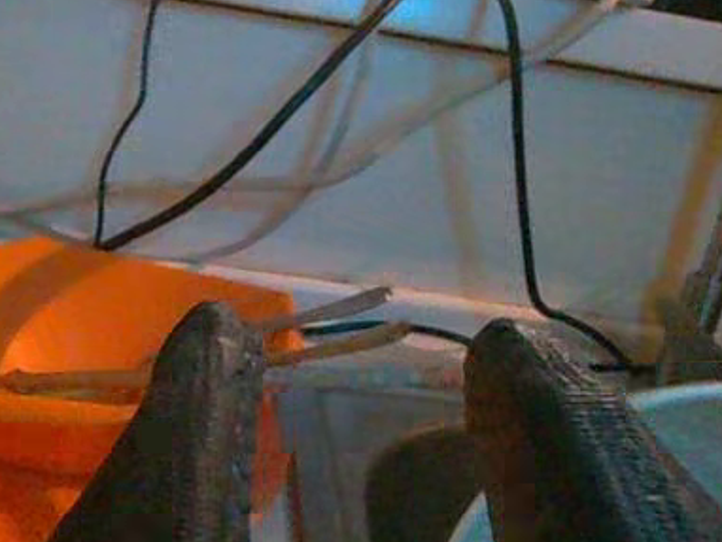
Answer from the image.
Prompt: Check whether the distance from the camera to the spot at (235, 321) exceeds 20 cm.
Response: no

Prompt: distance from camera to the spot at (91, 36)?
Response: approximately 43.7 cm

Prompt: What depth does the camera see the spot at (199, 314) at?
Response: approximately 9.1 cm

